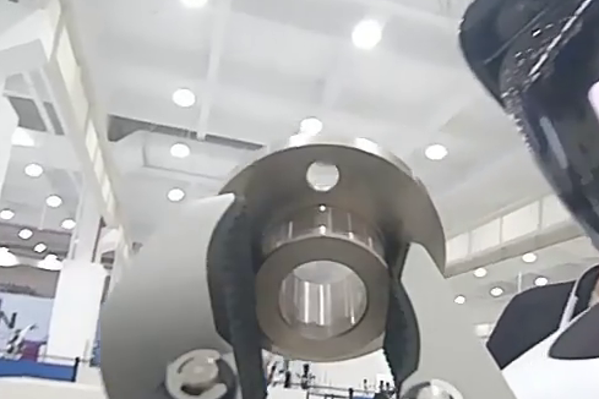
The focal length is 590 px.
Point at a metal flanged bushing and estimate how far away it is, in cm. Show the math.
Position in the image: (332, 211)
Opposite edges: (314, 137), (370, 350)
Span in pixels = sqrt((370 - 314)^2 + (350 - 137)^2) = 220 px
Real span ≈ 5.0 cm
Distance from the camera = focal length * real span / span in pixels = 590 * 5.0 / 220 = 13.4 cm
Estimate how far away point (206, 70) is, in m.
6.595
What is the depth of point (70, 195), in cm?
779.6
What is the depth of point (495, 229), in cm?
848.8
